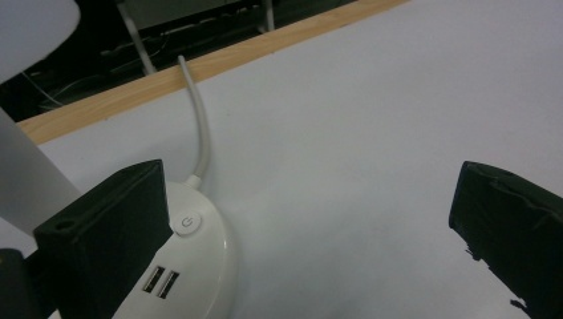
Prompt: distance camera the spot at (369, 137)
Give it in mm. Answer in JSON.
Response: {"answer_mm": 243}

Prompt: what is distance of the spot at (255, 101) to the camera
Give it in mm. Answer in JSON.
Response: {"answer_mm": 291}

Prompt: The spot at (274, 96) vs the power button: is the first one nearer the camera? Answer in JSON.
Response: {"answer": false}

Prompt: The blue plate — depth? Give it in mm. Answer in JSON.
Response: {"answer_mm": null}

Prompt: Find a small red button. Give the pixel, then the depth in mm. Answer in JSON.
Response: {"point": null, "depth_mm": null}

